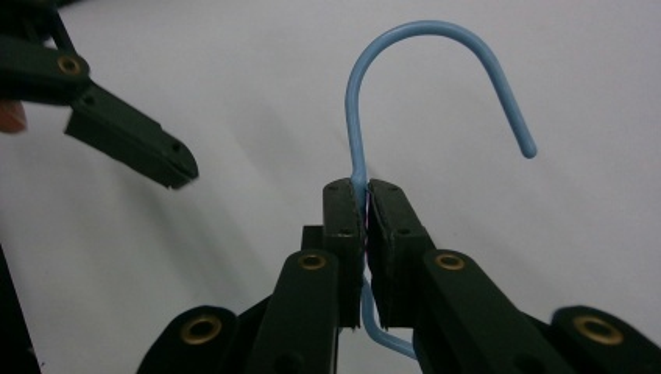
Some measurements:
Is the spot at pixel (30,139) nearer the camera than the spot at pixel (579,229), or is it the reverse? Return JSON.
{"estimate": "spot at pixel (579,229)"}
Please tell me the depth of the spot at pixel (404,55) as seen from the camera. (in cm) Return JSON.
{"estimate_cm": 22.0}
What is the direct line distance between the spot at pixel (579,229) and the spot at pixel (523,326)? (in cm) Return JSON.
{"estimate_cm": 15.7}
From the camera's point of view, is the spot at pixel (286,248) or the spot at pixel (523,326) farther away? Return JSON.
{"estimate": "spot at pixel (286,248)"}
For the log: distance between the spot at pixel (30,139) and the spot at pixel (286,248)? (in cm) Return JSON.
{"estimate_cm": 17.2}
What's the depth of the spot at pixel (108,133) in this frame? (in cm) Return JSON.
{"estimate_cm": 10.5}
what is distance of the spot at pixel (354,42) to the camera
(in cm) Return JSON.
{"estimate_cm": 22.5}
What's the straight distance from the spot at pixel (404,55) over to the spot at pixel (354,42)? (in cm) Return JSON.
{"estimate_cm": 3.4}
